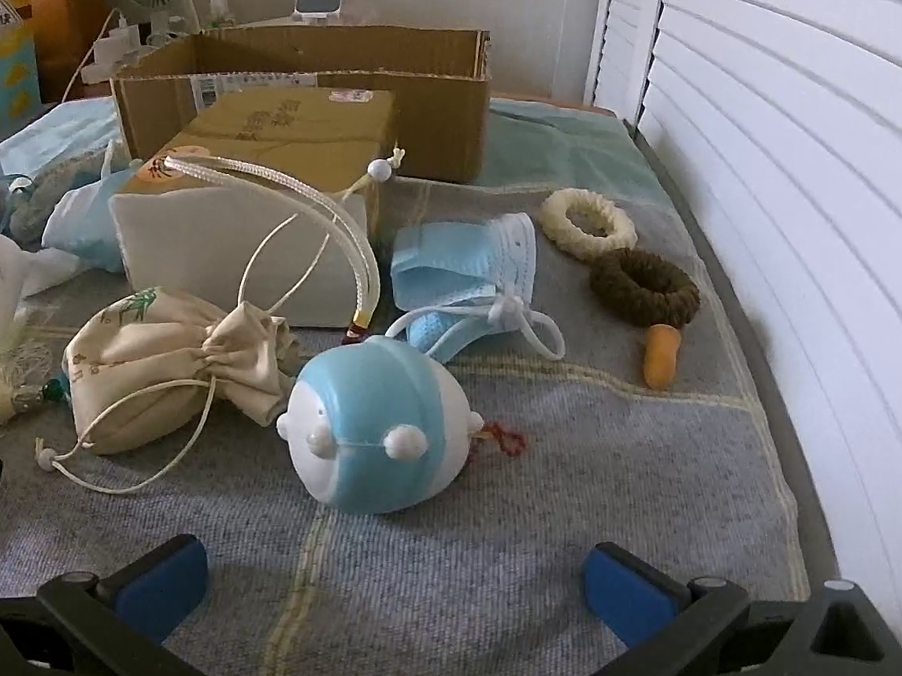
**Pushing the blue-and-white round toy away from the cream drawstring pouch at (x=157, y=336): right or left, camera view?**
right

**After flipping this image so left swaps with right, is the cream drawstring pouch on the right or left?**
right

